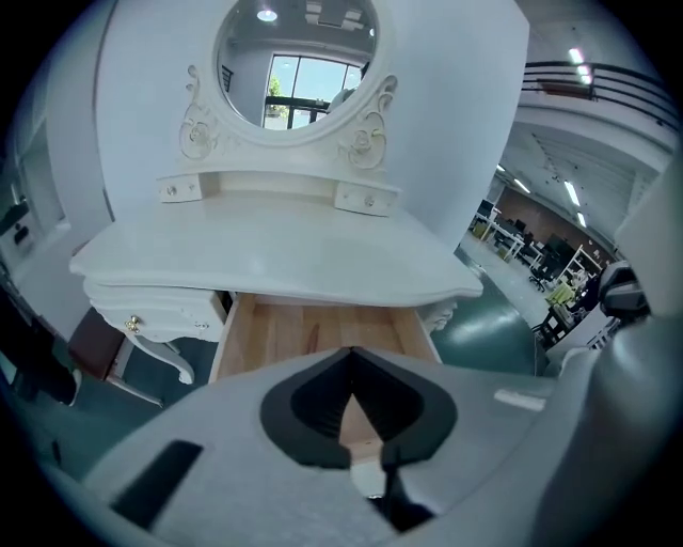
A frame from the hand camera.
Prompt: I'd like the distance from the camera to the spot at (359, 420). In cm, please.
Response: Approximately 19.6 centimetres.

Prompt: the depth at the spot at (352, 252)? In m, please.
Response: Approximately 0.285 metres.

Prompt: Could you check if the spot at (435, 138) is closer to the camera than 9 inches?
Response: Nope.

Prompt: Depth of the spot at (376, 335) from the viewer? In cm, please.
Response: Approximately 31.8 centimetres.

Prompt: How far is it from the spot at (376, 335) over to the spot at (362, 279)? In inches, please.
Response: Approximately 5.9 inches.

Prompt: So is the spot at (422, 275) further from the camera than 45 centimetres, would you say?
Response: Nope.

